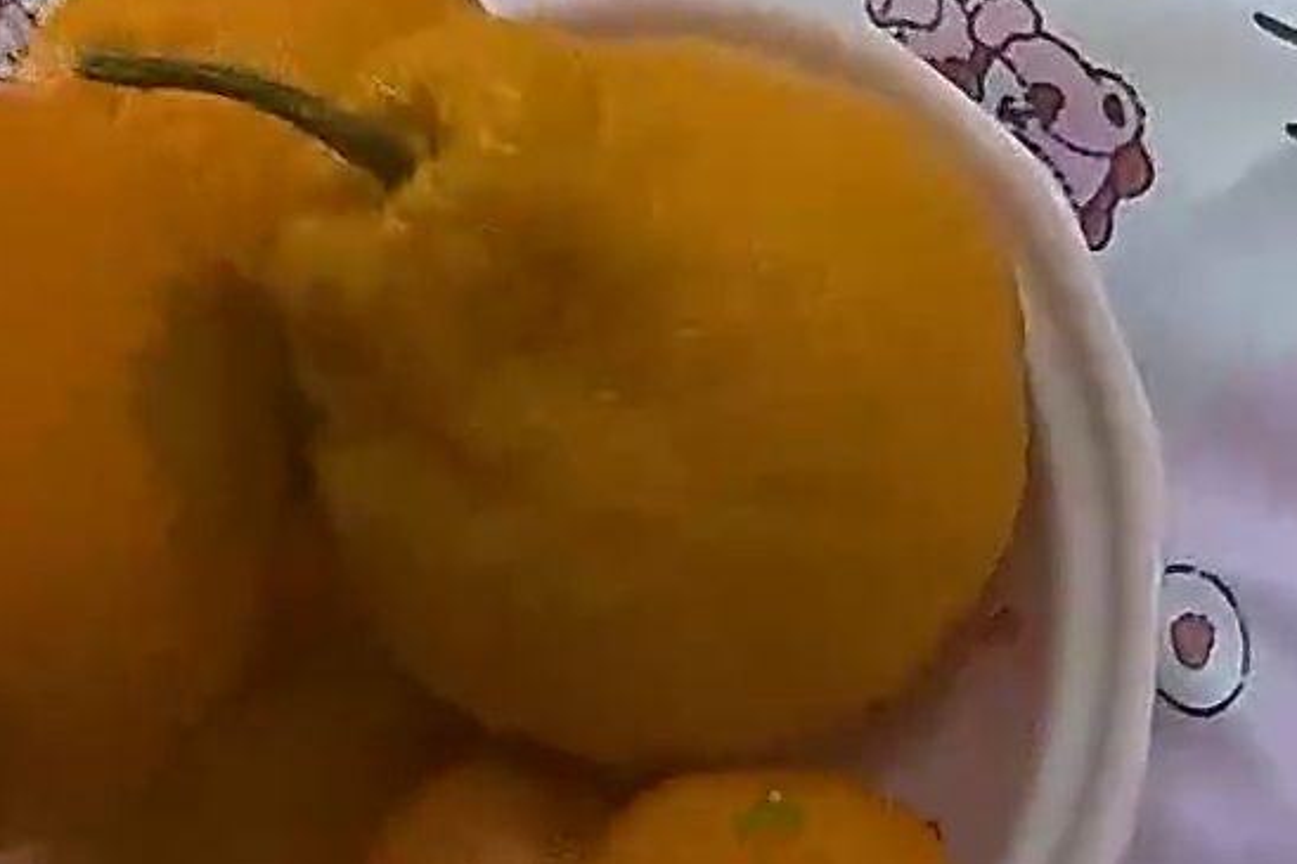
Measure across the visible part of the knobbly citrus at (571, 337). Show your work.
Real size ≈ 7.6 cm
Opposite edges: (537, 25), (618, 767)
Size in the image = sqrt((618 - 537)^2 + (767 - 25)^2) = 746 px
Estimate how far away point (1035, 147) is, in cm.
18.0
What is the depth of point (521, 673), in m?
0.151
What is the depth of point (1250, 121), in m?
0.162
